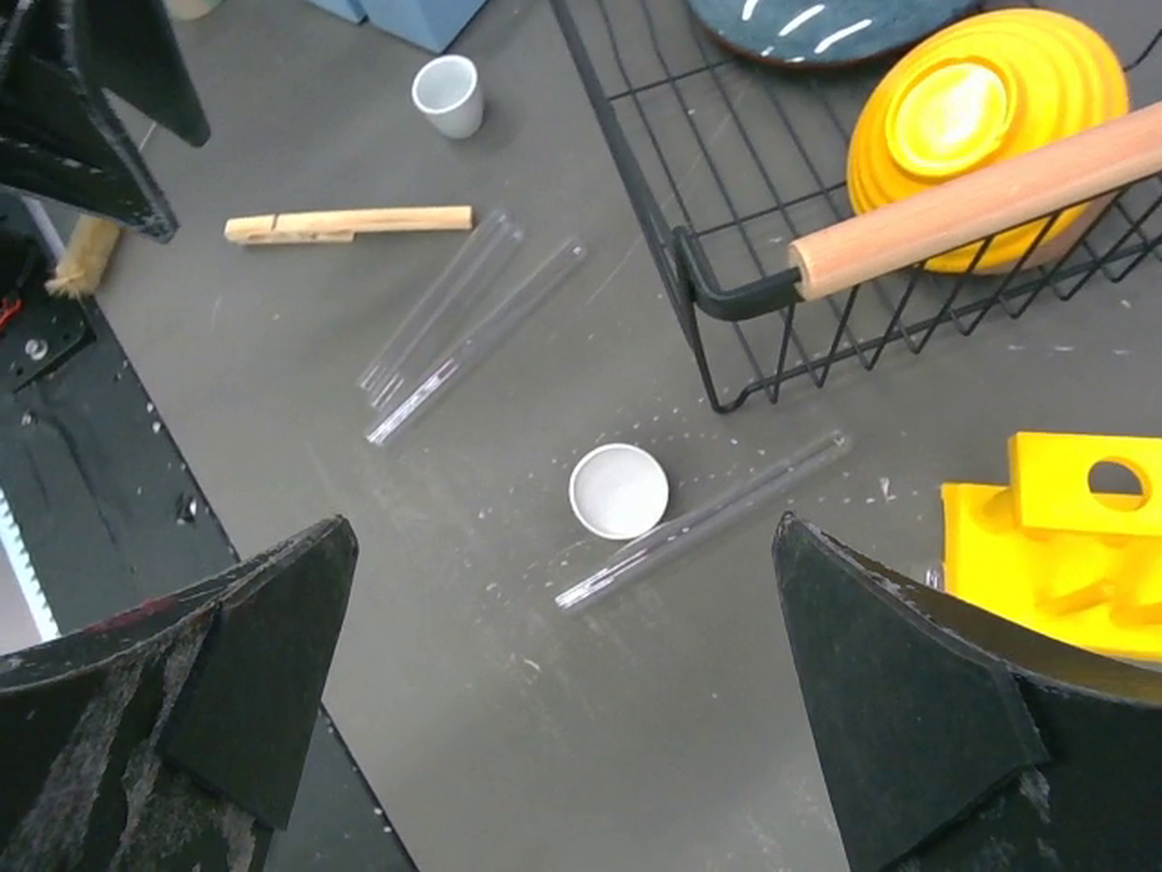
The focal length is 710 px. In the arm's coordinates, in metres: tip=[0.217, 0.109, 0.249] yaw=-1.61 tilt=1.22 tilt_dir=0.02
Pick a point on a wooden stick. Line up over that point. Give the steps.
Wooden stick: at (1079, 168)
Where the gripper would land: (646, 634)
Error right in the picture ≈ 0.140 m
Error up in the picture ≈ 0.109 m
Picture right, in the arm's axes = (cos(yaw), sin(yaw)) = (cos(-1.61), sin(-1.61)) = (-0.039, -0.999)
Picture up, in the arm's axes = (-sin(yaw), cos(yaw)) = (0.999, -0.039)
Move = error right · picture right + error up · picture up = 0.140 · (-0.039, -0.999) + 0.109 · (0.999, -0.039) = (0.103, -0.144) m
Goal = tip + move = (0.217, 0.109) + (0.103, -0.144) = (0.320, -0.035) m
Length of the move = √(0.103² + (-0.144)²) = 0.177 m
Already lined up (within 0.02 m)? 0.177 ≥ 0.02, so no
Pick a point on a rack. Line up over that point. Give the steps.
Rack: at (728, 146)
Where the gripper would land: (646, 634)
Error right in the picture ≈ 0.062 m
Error up in the picture ≈ 0.298 m
Picture right, in the arm's axes = (cos(yaw), sin(yaw)) = (cos(-1.61), sin(-1.61)) = (-0.039, -0.999)
Picture up, in the arm's axes = (-sin(yaw), cos(yaw)) = (0.999, -0.039)
Move = error right · picture right + error up · picture up = 0.062 · (-0.039, -0.999) + 0.298 · (0.999, -0.039) = (0.295, -0.074) m
Goal = tip + move = (0.217, 0.109) + (0.295, -0.074) = (0.512, 0.035) m
Length of the move = √(0.295² + (-0.074)²) = 0.304 m
Already lined up (within 0.02 m)? 0.304 ≥ 0.02, so no
